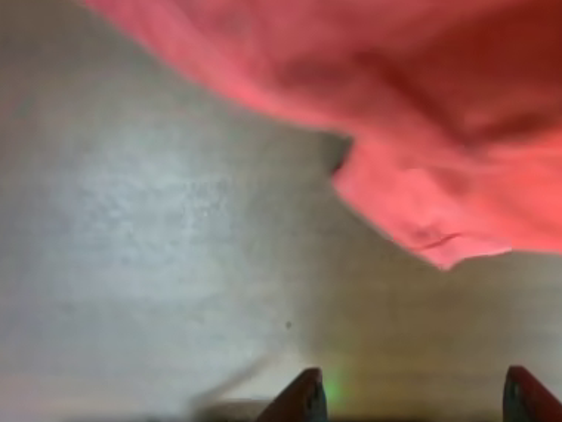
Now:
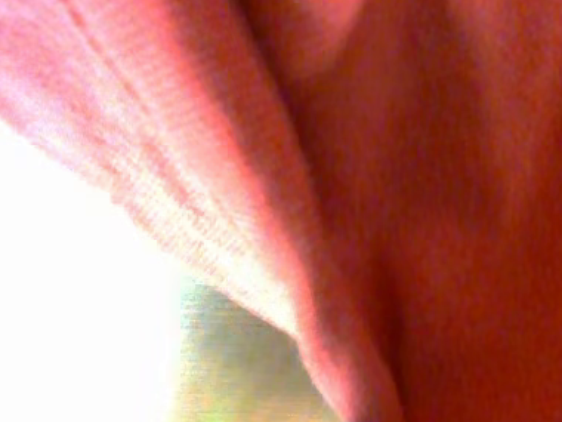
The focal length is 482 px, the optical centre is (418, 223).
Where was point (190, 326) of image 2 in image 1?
[295, 209]
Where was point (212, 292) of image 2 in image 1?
[303, 184]
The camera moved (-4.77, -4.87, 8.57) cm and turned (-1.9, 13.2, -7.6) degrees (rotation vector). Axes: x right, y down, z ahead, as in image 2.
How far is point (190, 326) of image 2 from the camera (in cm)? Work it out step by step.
In image 1: (295, 209)
Lens distortion: small
With the camera's turn undone = (295, 209) rotated by (1.9, -13.2, 7.6) degrees = (171, 165)
Shift in y = 165 - 326 = -161 px
Pixels from centre = 165 - 223 = -58 px
Depth = (focal length × move down - pixels from centre × move ahead) / shift = (482 × (-4.87) - (-58) × 8.57) / (-161) = (-2347.34 - (-497.06)) / (-161) = -1850.28 / (-161) = 11.5 cm
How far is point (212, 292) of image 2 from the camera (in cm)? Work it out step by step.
In image 1: (303, 184)
Lens distortion: small
With the camera's turn undone = (303, 184) rotated by (1.9, -13.2, 7.6) degrees = (184, 140)
Shift in y = 140 - 292 = -152 px
Pixels from centre = 140 - 223 = -83 px
Depth = (focal length × move down - pixels from centre × move ahead) / shift = (482 × (-4.87) - (-83) × 8.57) / (-152) = (-2347.34 - (-711.31)) / (-152) = -1636.03 / (-152) = 10.8 cm
